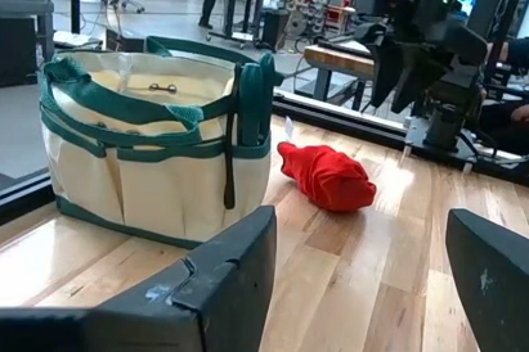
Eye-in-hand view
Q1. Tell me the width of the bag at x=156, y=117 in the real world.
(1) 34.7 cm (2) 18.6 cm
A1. (2)

